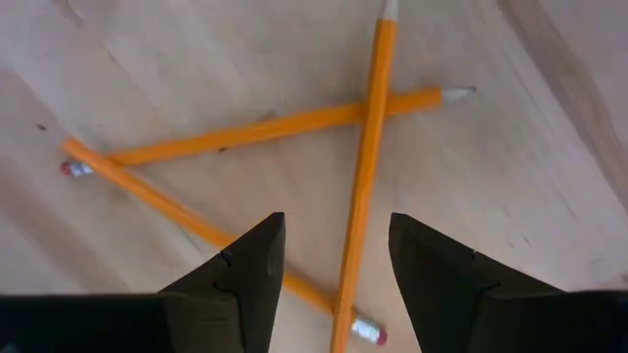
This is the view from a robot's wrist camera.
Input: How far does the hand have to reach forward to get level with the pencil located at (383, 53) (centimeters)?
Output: Roughly 2.3 centimeters ahead of the tips.
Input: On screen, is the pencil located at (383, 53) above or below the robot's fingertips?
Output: In the shot, the pencil located at (383, 53) is above the robot's fingertips.
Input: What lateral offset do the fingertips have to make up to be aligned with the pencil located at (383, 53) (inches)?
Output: It comes to 0.6 inches right.
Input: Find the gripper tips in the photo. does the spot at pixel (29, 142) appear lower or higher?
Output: The spot at pixel (29, 142) is higher in the photo.
